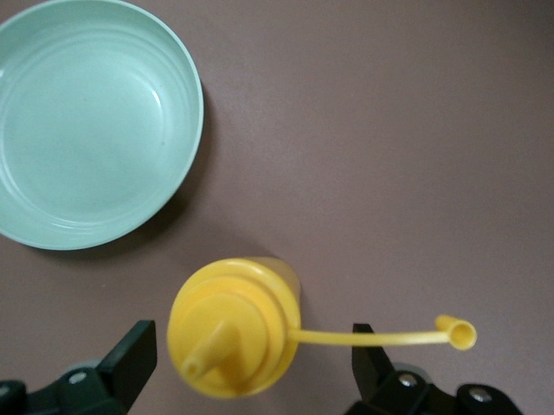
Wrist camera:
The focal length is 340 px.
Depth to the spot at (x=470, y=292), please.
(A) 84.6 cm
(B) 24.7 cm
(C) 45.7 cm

(B)

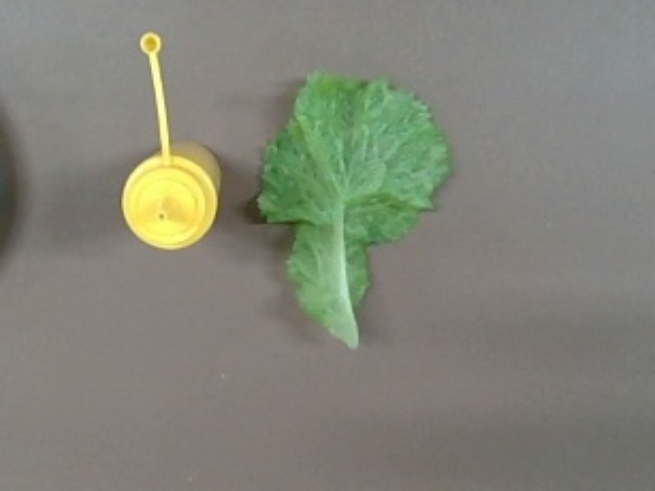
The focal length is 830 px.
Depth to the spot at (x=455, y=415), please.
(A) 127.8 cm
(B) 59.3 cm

(B)

